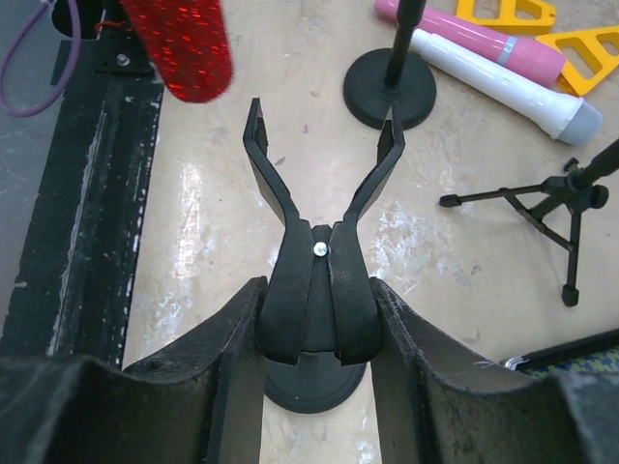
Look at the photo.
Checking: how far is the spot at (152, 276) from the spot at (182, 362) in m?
0.372

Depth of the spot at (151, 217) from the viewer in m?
0.446

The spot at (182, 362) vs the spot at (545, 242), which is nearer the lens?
spot at (182, 362)

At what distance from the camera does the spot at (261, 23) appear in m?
0.535

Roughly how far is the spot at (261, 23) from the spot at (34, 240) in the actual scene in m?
0.364

